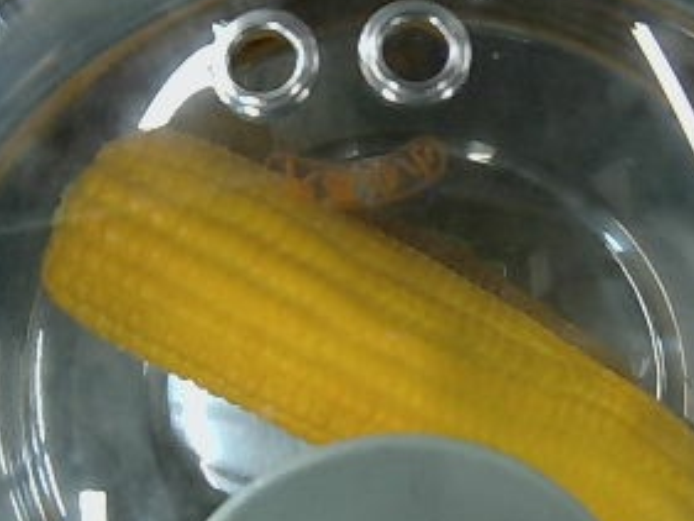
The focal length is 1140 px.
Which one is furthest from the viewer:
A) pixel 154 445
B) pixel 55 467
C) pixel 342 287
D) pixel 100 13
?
pixel 154 445

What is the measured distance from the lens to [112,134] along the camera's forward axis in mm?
230

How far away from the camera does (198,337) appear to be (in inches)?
9.12

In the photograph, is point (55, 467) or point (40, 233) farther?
point (55, 467)

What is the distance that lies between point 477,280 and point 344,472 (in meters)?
0.127

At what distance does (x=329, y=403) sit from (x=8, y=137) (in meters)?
0.082

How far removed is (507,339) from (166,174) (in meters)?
0.078

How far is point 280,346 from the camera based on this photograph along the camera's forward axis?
0.230 meters

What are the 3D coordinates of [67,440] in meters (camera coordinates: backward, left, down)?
(-0.269, 0.066, 0.043)

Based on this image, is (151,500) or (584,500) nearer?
(584,500)

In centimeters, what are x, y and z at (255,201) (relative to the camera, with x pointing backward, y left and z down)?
(-23.4, 1.9, -1.2)

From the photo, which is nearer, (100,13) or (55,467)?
(100,13)

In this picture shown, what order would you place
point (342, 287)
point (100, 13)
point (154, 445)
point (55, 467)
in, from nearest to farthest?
point (100, 13) → point (342, 287) → point (55, 467) → point (154, 445)

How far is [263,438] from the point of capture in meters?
0.285

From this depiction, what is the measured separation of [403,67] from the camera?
24.1cm

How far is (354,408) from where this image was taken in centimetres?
23.1

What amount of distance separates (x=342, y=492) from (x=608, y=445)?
0.099 meters

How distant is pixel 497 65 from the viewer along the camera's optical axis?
0.241 m

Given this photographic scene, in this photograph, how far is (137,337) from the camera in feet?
0.774

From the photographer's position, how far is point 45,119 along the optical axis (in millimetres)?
215

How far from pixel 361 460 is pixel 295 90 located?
4.14 inches

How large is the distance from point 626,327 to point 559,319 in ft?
0.054

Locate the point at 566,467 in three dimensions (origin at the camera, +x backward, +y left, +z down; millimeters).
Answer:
(-235, -45, 42)
